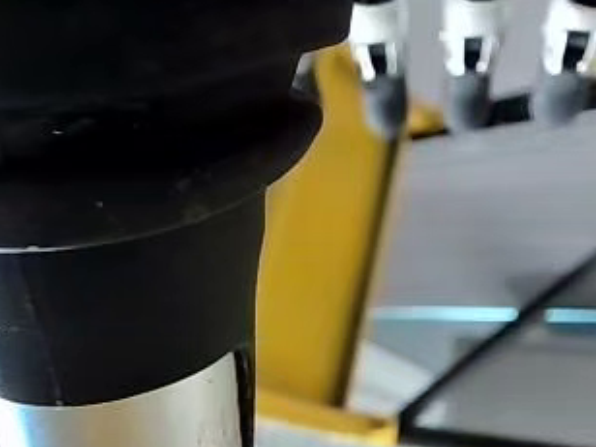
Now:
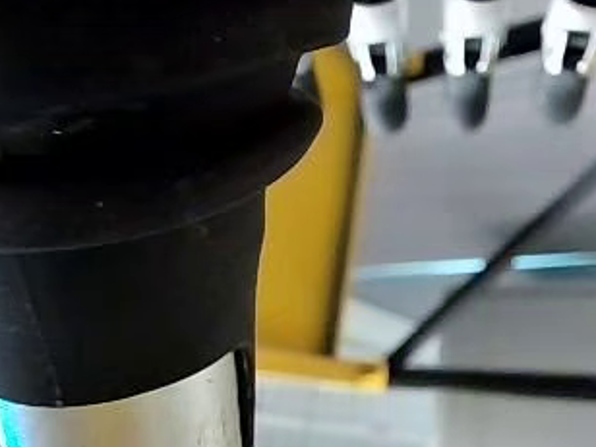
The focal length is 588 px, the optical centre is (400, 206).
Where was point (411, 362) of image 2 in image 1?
[422, 419]
